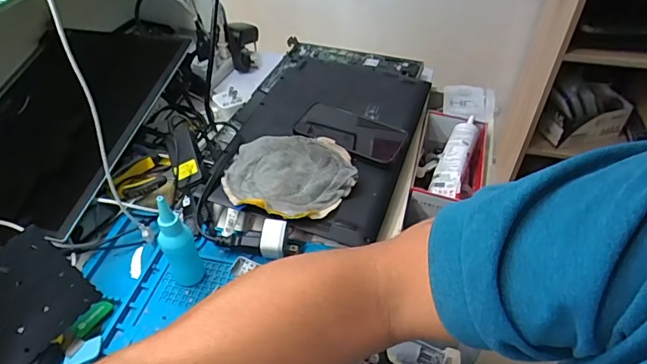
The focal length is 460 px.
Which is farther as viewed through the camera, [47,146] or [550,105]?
[550,105]

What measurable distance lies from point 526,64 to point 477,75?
22.8 centimetres

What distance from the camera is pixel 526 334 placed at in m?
0.262

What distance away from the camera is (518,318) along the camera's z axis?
0.855 ft

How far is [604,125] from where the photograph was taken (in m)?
1.219

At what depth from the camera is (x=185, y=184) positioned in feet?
1.950

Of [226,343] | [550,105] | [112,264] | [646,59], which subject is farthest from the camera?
[550,105]

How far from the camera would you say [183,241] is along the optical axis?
467mm

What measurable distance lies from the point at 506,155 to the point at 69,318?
1274 millimetres

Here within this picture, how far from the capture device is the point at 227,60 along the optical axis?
861 millimetres

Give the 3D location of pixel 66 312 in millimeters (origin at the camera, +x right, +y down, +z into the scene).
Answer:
(-261, 132, 438)

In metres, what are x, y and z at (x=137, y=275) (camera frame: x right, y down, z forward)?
(-0.219, 0.110, 0.518)

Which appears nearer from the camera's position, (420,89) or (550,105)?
(420,89)

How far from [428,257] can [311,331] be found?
0.096 m

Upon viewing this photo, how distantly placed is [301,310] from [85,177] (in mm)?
372

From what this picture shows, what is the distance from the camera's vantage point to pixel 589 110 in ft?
3.877

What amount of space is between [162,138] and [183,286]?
9.70 inches

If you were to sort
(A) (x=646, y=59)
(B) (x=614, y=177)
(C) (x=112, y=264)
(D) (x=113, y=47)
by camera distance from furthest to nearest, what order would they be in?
(A) (x=646, y=59) > (D) (x=113, y=47) > (C) (x=112, y=264) > (B) (x=614, y=177)

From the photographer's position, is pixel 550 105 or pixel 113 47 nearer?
pixel 113 47

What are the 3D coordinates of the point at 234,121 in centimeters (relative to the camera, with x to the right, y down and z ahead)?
(-14.0, -9.3, 71.2)

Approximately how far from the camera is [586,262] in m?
0.234

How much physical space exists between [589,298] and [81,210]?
1.668 feet

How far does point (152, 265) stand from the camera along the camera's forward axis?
0.524 m
